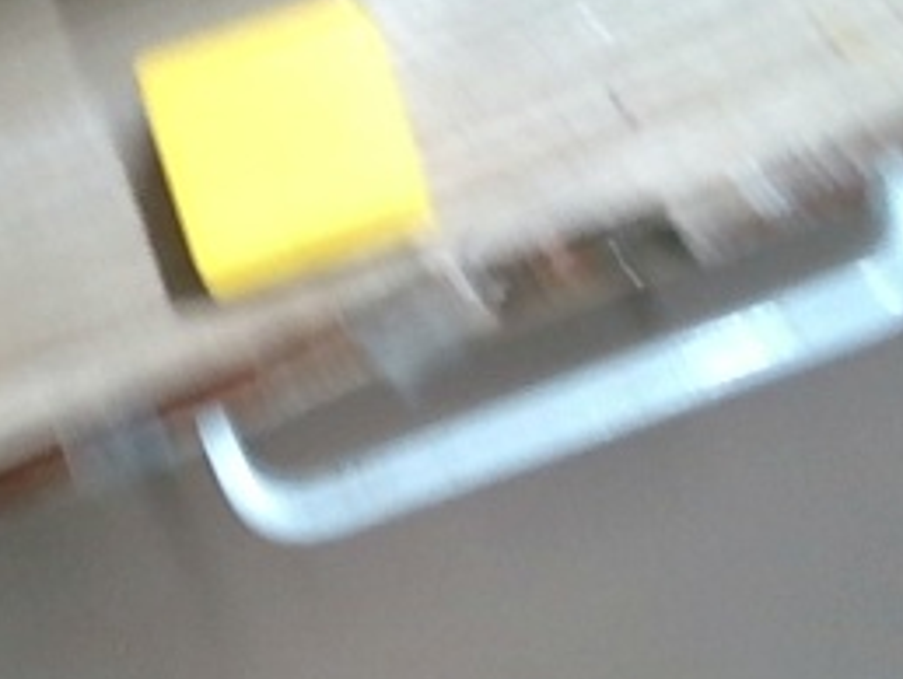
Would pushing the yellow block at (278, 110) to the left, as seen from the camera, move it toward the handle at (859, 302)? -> No.
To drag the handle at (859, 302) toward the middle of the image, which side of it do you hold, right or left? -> Left.
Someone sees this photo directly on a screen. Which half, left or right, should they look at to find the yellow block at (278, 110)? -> Left.
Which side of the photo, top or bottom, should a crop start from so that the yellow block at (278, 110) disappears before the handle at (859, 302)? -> Top.
